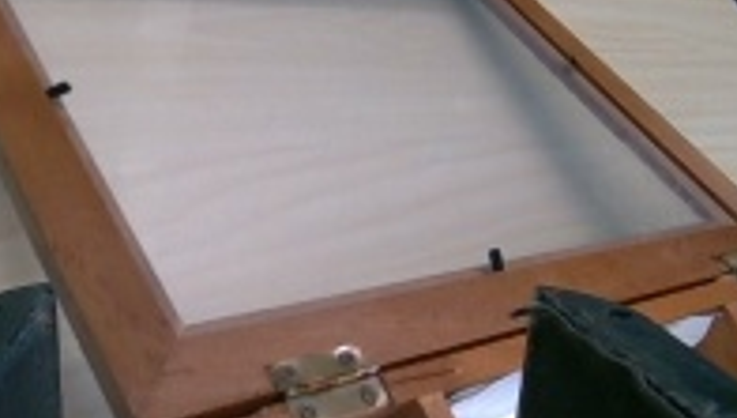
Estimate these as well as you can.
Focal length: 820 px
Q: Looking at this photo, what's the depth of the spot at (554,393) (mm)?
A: The depth of the spot at (554,393) is 93mm.
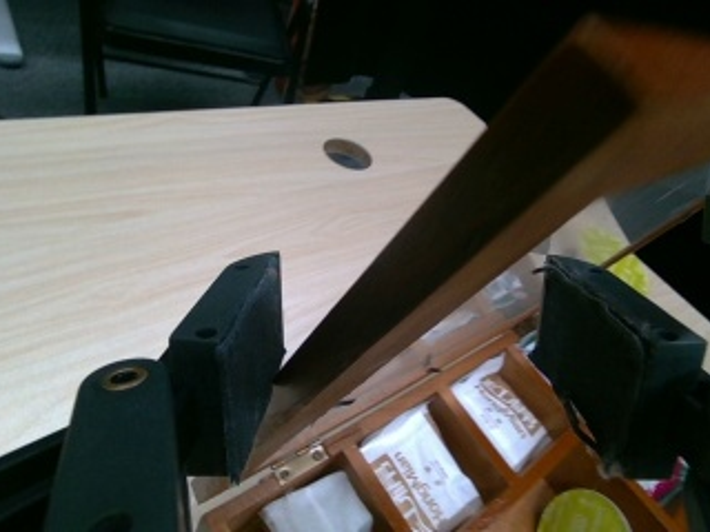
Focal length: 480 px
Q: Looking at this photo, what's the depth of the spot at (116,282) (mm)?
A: The depth of the spot at (116,282) is 290mm.
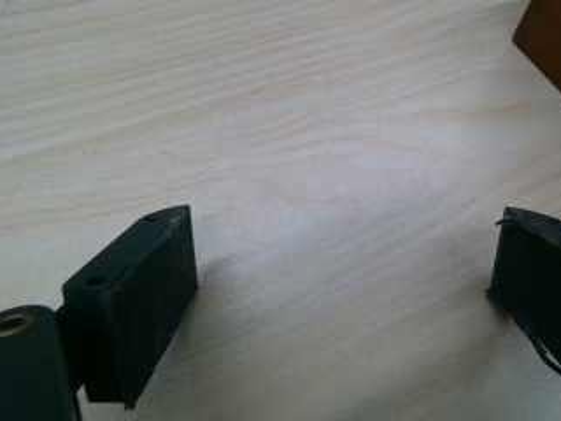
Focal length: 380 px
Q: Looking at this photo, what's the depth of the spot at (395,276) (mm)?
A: The depth of the spot at (395,276) is 98mm.
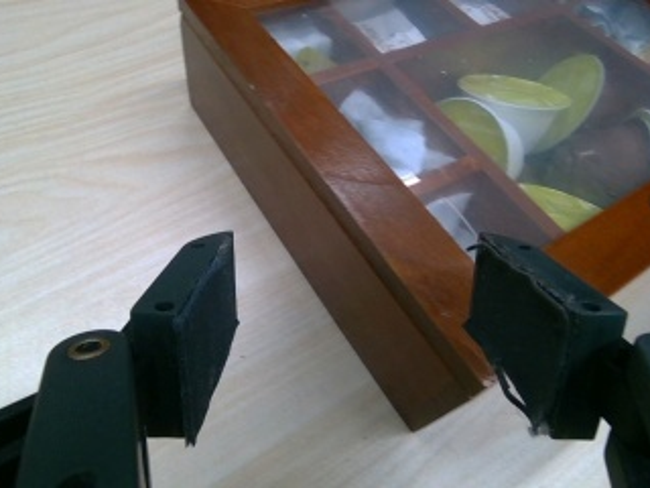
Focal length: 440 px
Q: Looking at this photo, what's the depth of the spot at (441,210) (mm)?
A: The depth of the spot at (441,210) is 155mm.
